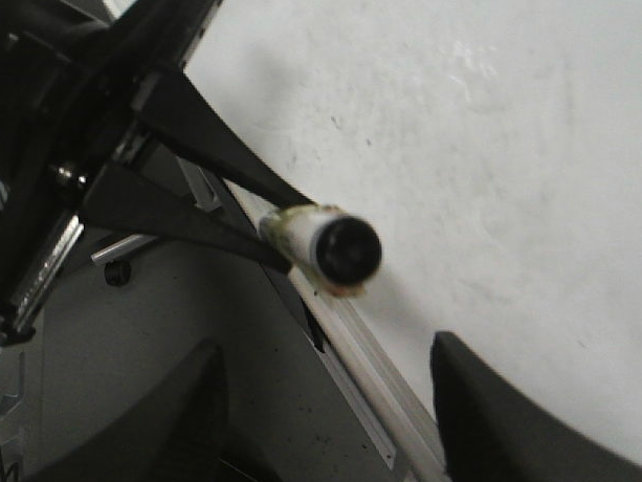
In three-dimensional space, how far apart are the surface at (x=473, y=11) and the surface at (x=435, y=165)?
roughly 6.2 centimeters
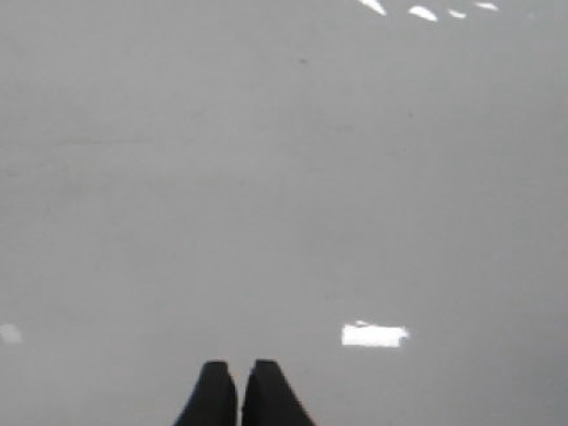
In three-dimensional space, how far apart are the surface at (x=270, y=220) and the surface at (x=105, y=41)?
roughly 6.6 centimeters
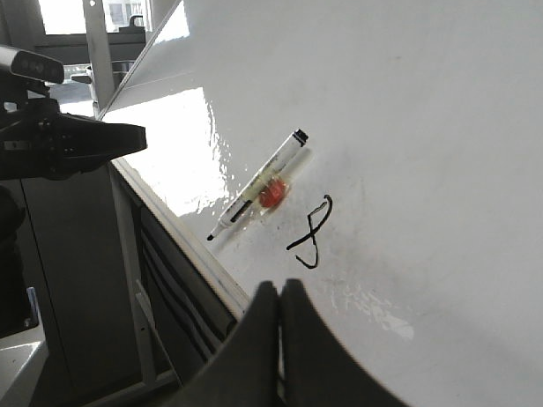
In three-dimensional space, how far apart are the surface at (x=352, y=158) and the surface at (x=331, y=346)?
roughly 30.8 centimeters
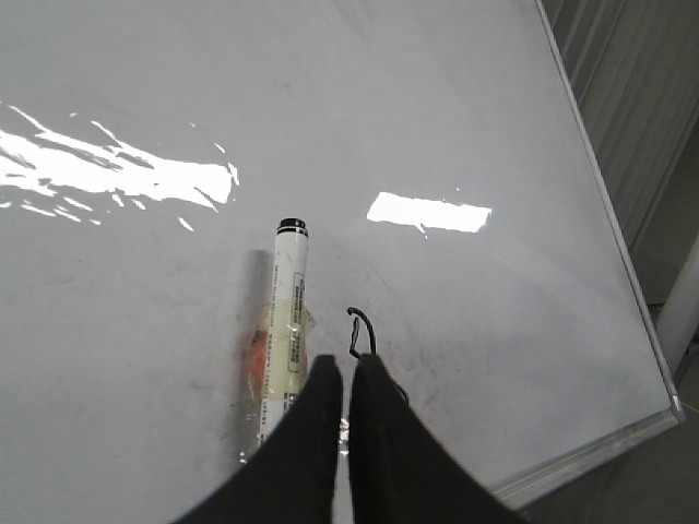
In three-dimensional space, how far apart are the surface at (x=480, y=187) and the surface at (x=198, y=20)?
roughly 26.0 centimeters
